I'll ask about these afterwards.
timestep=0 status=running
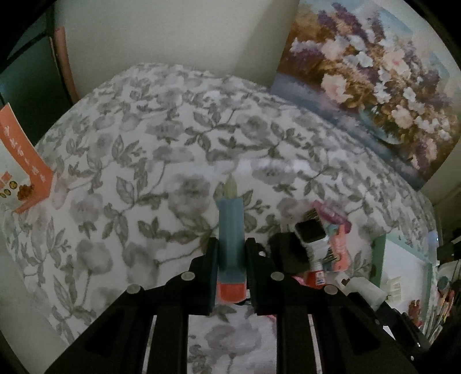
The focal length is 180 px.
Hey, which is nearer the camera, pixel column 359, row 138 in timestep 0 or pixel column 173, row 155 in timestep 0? pixel column 173, row 155 in timestep 0
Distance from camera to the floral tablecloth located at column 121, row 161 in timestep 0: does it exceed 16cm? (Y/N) Y
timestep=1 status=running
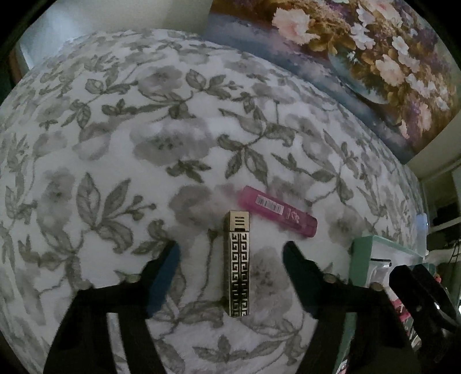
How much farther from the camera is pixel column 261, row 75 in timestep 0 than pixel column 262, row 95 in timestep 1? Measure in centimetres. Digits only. 21.4
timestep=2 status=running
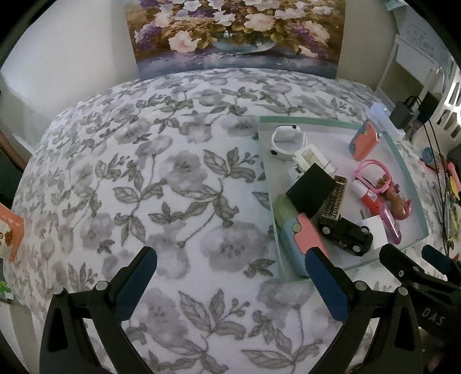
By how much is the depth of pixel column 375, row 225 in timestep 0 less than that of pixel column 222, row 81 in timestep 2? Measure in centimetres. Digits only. 9.7
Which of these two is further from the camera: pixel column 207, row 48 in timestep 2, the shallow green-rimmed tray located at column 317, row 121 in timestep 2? pixel column 207, row 48 in timestep 2
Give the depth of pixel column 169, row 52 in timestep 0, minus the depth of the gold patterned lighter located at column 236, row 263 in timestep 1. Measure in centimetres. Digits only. 30.6
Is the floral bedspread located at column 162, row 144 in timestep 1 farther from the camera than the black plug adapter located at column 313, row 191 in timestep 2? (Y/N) N
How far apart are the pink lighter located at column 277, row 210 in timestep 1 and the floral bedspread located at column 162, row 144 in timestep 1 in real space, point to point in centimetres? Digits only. 12.1
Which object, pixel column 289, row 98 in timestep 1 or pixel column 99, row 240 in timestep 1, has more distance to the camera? pixel column 289, row 98 in timestep 1
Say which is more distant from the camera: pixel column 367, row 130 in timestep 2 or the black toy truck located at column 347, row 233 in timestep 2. pixel column 367, row 130 in timestep 2
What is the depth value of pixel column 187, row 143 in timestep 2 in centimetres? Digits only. 27.0
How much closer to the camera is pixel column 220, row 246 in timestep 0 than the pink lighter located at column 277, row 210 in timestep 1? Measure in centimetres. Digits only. 3.2
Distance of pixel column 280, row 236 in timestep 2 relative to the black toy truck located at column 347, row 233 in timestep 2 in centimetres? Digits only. 8.0
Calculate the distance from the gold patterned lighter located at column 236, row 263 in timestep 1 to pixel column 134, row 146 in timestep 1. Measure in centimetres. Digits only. 13.3
